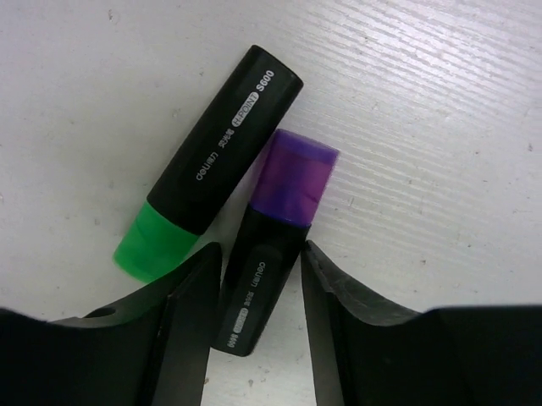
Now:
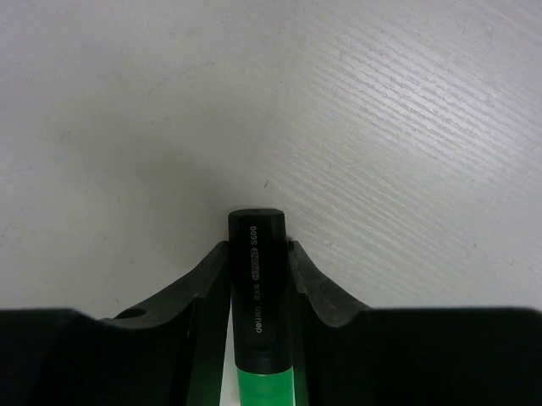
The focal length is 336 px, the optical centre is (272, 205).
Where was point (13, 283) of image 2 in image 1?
out of view
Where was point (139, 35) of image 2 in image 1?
out of view
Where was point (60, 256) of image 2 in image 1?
out of view
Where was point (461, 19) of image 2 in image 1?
out of view
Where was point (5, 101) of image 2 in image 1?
out of view
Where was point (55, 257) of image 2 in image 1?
out of view
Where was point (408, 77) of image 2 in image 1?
out of view
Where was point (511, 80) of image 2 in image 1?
out of view
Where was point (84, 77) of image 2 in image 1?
out of view
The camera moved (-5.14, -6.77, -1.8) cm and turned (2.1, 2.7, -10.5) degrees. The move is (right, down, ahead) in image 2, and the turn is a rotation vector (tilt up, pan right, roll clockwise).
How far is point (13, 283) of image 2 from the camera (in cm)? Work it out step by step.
In image 1: out of view, so can't triangulate
Depth: about 16.0 cm
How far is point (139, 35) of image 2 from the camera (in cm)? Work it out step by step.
In image 1: out of view, so can't triangulate
Depth: about 12.9 cm
